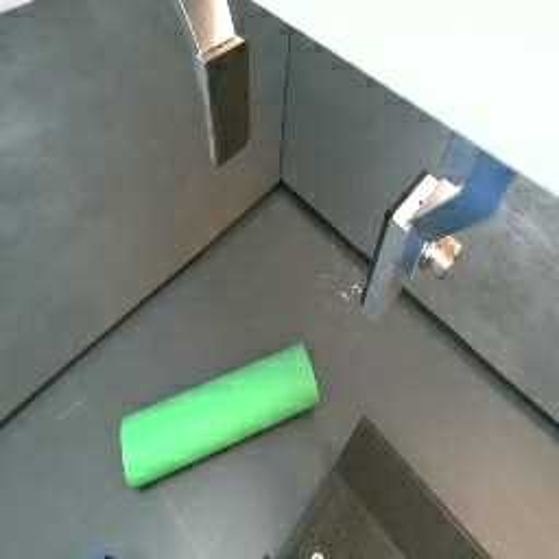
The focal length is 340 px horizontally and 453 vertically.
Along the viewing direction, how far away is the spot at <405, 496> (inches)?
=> About 9.2 inches
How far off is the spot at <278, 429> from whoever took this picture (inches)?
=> About 11.1 inches
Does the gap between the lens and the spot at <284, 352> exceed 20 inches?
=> No
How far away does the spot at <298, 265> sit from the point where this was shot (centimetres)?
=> About 36.3 centimetres
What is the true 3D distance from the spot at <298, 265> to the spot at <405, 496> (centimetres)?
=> About 19.1 centimetres
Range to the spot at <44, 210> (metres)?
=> About 0.289 metres
